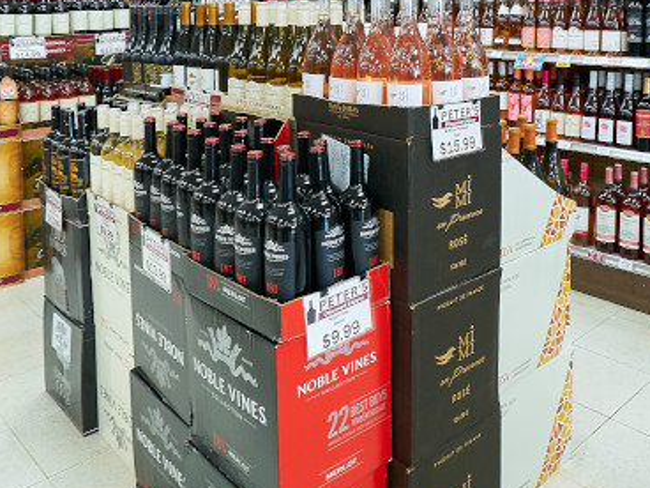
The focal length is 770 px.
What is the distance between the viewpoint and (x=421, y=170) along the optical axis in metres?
1.53

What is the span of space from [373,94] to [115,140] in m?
1.04

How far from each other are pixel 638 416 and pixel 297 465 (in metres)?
1.54

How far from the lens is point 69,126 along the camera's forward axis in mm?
2696

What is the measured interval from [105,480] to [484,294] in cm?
132

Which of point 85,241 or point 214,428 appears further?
point 85,241

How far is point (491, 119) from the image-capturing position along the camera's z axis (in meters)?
1.70

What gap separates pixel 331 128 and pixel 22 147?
282 centimetres

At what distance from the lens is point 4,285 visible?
4164mm

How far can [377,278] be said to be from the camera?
1575 mm

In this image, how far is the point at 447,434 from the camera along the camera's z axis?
175 cm

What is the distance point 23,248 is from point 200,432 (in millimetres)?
2747

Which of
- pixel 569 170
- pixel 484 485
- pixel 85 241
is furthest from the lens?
pixel 569 170

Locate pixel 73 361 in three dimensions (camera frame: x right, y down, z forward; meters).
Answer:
(-0.81, 0.38, 2.64)

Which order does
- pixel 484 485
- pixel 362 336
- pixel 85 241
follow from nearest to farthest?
pixel 362 336
pixel 484 485
pixel 85 241

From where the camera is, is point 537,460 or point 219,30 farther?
point 219,30

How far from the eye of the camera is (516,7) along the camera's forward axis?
410 centimetres

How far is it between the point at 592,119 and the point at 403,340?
2.39 metres

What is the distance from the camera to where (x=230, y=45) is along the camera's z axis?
2.64 m

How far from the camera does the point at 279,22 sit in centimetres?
221

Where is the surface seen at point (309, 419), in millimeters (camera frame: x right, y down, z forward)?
(-25, 342, 1518)

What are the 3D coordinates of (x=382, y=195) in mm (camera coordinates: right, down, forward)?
(121, -100, 1579)
